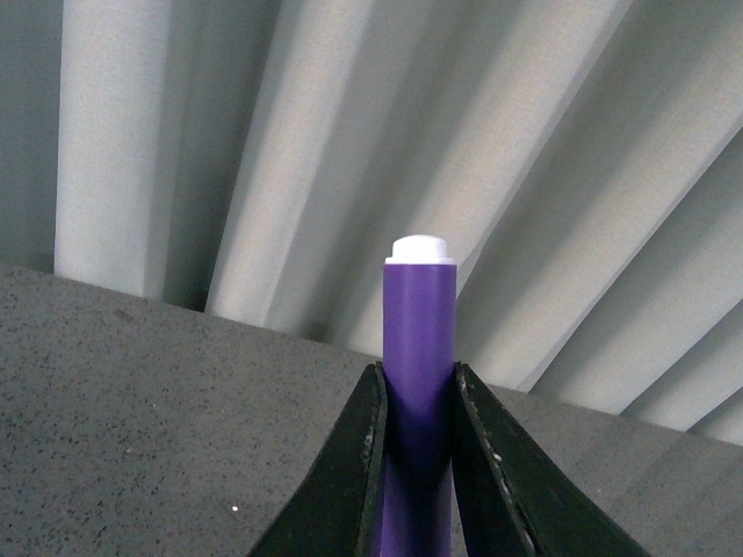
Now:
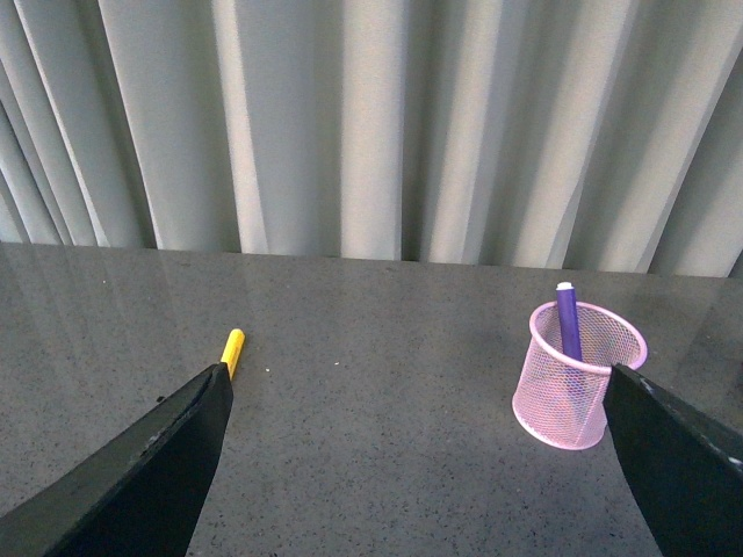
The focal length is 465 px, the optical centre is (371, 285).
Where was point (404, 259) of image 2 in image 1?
[173, 302]
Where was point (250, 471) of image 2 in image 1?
out of view
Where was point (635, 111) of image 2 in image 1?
[576, 159]
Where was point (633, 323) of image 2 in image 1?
hidden
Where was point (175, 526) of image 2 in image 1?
on the gripper
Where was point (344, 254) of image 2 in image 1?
[54, 265]
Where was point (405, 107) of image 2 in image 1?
[196, 13]
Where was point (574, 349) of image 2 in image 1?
out of view
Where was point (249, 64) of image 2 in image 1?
out of view
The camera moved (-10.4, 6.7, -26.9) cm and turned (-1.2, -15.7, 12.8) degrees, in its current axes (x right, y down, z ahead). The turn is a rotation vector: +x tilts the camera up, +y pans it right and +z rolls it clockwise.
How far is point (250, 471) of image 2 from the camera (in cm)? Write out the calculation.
Same point in image 1: out of view, so can't triangulate
Estimated depth ≈ 36.2 cm
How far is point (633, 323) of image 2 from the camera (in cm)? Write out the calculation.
Same point in image 1: hidden, so can't triangulate
Estimated depth ≈ 56.1 cm
